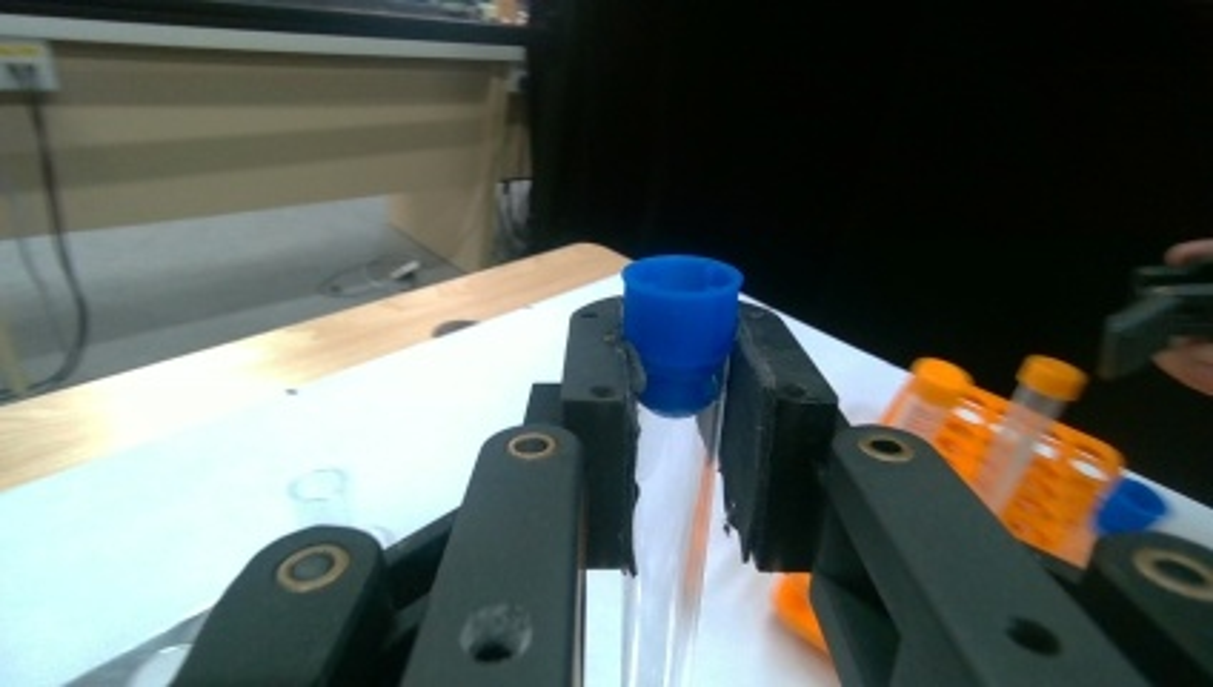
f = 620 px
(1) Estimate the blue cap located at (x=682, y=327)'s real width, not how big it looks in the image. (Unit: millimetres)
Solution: 16 millimetres wide.
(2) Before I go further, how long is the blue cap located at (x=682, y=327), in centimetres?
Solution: It's about 2.5 centimetres long.
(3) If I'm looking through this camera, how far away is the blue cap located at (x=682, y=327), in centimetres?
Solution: I'd say 8.7 centimetres.
